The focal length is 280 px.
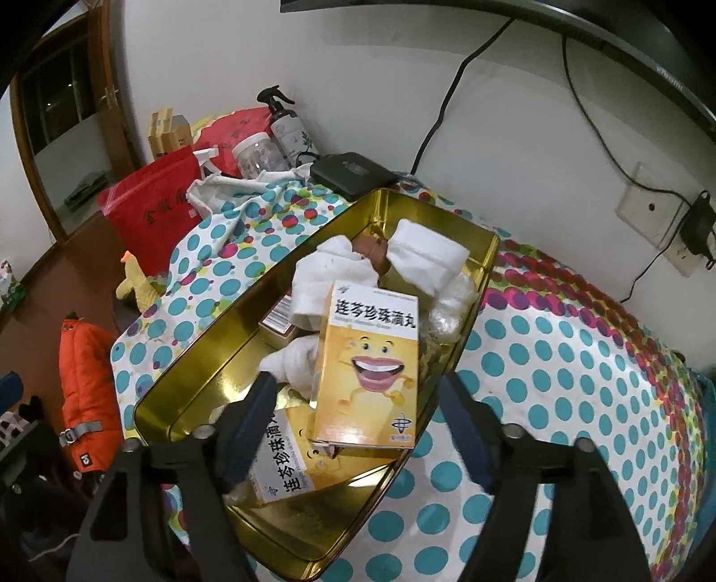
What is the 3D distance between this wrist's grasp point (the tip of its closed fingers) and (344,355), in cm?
1.4

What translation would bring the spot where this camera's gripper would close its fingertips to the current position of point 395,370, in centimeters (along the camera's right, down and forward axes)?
(1.8, -0.3, 0.7)

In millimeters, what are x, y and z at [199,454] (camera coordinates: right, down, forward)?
(-46, 44, 62)

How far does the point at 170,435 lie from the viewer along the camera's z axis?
0.524 ft

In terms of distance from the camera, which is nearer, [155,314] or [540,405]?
[540,405]

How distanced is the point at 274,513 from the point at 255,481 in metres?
0.067

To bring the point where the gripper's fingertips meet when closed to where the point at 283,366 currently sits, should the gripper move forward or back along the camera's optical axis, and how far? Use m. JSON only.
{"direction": "forward", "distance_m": 0.053}

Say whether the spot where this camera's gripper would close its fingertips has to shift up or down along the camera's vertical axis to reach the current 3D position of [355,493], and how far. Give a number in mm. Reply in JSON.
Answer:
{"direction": "down", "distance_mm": 93}

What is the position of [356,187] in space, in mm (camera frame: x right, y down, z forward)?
(0, -168, 373)

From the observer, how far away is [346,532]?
0.447 feet

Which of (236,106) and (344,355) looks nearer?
(344,355)

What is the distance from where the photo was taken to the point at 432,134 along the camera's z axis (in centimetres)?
33.9

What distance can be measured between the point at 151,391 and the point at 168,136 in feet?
1.423

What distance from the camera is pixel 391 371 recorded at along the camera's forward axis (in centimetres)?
13.4

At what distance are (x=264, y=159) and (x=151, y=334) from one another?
31.4cm

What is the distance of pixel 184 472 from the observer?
0.054 m

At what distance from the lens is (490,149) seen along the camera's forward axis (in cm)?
30.5

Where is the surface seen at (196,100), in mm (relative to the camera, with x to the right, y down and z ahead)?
(-510, -646, 580)

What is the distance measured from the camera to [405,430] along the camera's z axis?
0.126 m

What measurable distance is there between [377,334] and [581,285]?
0.352 m

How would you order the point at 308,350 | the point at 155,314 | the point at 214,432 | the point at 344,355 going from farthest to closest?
the point at 155,314 > the point at 308,350 > the point at 344,355 > the point at 214,432

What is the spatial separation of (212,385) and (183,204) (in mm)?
308

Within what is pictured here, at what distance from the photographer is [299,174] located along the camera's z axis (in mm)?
389

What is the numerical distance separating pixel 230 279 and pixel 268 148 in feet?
0.827

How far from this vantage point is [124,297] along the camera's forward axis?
40.5 cm

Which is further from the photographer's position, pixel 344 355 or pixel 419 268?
pixel 419 268

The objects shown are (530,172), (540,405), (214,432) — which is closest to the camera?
(214,432)
